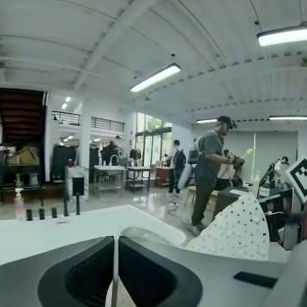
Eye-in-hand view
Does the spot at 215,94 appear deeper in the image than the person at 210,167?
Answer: Yes.
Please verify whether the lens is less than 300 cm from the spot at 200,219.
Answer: Yes.
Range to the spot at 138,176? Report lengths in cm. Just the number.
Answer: 462.6
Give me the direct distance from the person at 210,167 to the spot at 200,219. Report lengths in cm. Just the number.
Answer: 83.4
